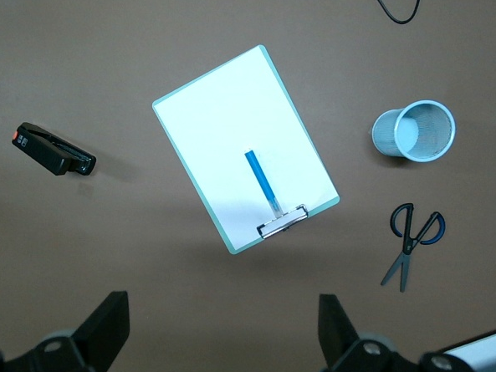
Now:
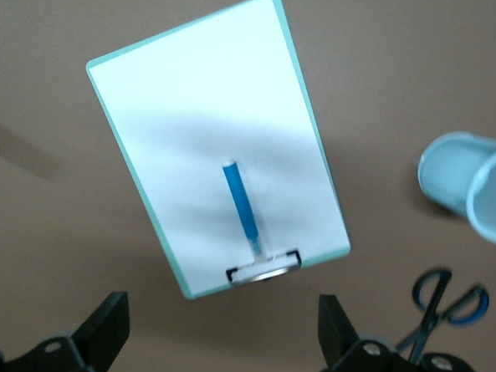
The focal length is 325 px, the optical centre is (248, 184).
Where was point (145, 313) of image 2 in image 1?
[203, 271]
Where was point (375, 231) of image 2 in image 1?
[353, 184]
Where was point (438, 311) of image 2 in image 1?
[411, 237]
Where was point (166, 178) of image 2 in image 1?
[208, 168]
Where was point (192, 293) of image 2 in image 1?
[235, 248]
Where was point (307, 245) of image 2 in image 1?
[309, 200]
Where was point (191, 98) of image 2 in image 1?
[219, 114]
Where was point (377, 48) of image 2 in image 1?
[329, 66]
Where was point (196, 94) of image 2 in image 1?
[222, 111]
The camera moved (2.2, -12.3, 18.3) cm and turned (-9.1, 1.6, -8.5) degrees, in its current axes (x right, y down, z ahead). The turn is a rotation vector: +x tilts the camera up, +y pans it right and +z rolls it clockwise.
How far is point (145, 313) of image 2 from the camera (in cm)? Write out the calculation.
Same point in image 1: (203, 271)
Lens distortion: small
Corrected for the turn = (203, 271) rotated by (9.1, -1.6, 8.5) degrees = (187, 210)
Shift in y = 210 - 313 = -103 px
Pixels from centre = 210 - 184 = 26 px
Depth = (focal length · move down - pixels from centre · move ahead) / shift = (325 · (-12.3) - 26 · 18.3) / (-103) = (-3997.5 - 475.8) / (-103) = -4473.3 / (-103) = 43.4 cm
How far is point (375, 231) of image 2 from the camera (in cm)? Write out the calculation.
Same point in image 1: (353, 184)
Lens distortion: small
Corrected for the turn = (353, 184) rotated by (9.1, -1.6, 8.5) degrees = (347, 147)
Shift in y = 147 - 231 = -84 px
Pixels from centre = 147 - 184 = -37 px
Depth = (focal length · move down - pixels from centre · move ahead) / shift = (325 · (-12.3) - (-37) · 18.3) / (-84) = (-3997.5 - (-677.1)) / (-84) = -3320.4 / (-84) = 39.5 cm
